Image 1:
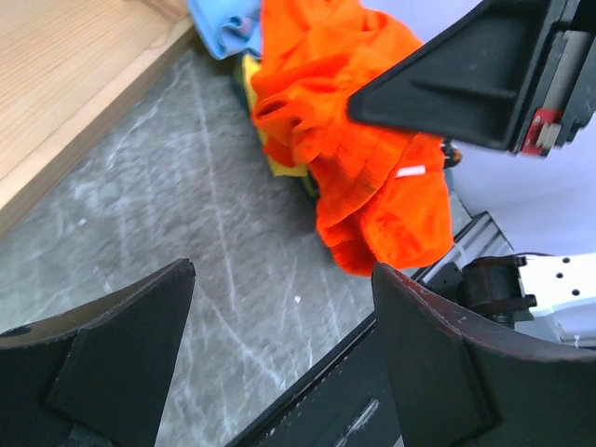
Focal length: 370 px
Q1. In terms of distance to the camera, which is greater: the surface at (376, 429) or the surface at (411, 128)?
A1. the surface at (376, 429)

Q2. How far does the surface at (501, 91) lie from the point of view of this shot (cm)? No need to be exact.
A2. around 16 cm

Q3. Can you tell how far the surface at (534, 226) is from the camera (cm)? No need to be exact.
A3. around 68 cm

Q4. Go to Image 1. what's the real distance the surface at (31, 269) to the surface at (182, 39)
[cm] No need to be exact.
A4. around 31 cm

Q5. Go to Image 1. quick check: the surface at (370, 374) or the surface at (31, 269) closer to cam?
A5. the surface at (31, 269)

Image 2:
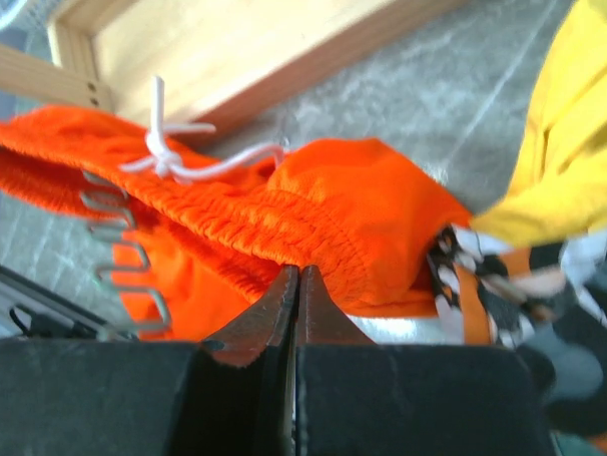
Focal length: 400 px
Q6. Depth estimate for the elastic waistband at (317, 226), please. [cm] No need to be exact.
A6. around 17 cm

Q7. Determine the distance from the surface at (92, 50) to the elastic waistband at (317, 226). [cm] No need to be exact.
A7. around 51 cm

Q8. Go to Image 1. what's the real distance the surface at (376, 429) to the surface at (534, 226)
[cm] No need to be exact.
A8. around 50 cm

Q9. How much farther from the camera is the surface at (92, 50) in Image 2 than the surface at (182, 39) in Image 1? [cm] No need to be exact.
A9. 8 cm

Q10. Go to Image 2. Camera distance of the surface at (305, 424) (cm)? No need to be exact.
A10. around 3 cm

